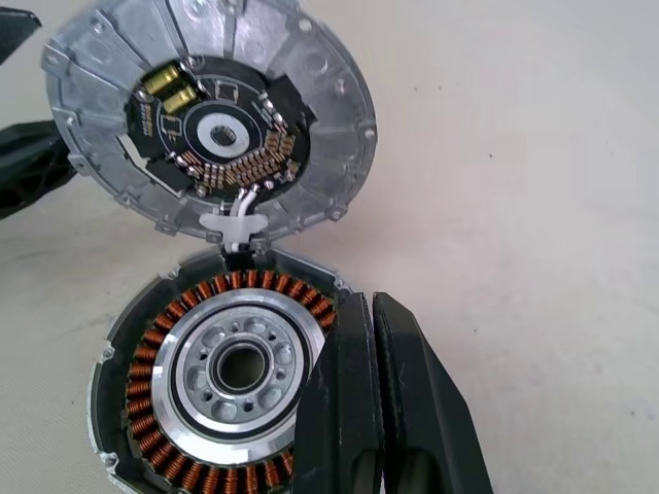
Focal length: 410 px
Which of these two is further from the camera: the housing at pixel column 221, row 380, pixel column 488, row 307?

That would be pixel column 488, row 307.

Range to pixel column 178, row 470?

It's about 123mm away.

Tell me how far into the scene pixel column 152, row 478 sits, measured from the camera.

Depth: 121mm.

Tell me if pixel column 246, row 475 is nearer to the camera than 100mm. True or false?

False.

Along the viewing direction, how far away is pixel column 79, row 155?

124mm from the camera.

